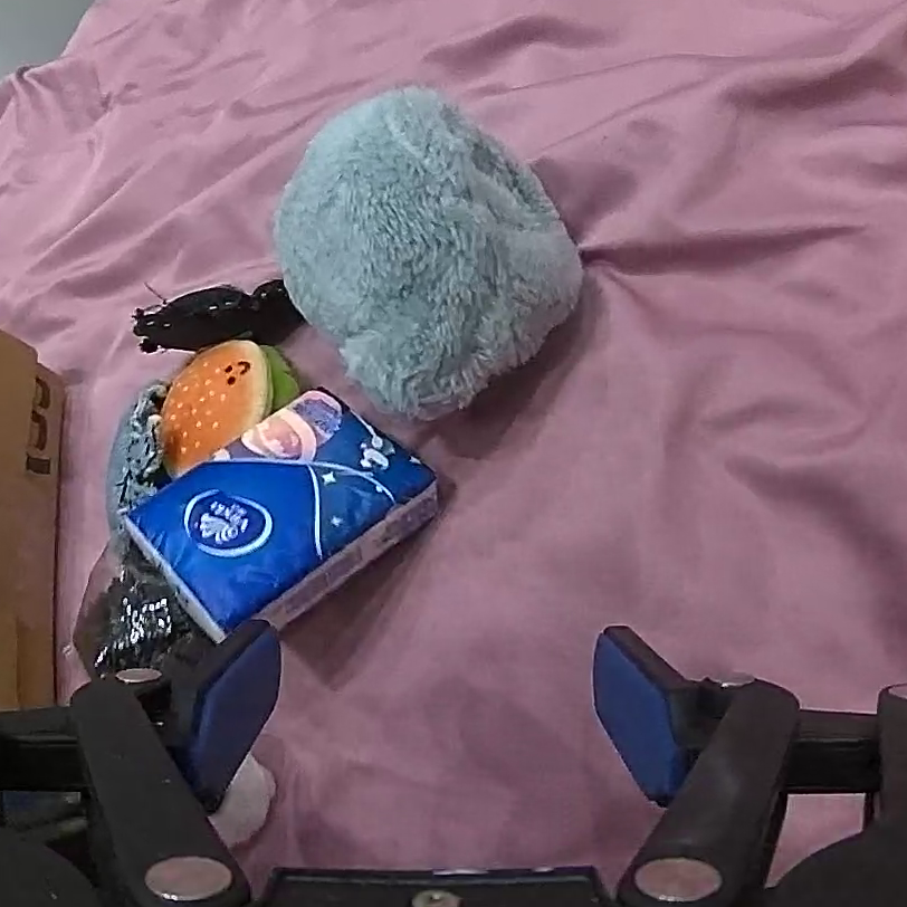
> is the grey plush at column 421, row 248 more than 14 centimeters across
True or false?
false
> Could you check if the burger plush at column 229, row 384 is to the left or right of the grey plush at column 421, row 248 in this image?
left
